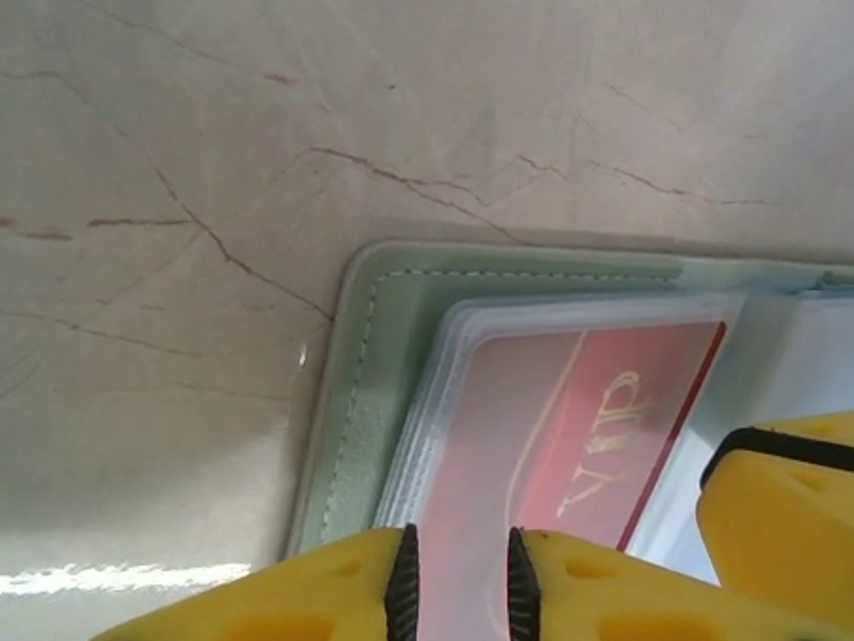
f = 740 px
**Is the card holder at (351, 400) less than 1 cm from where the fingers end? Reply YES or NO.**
NO

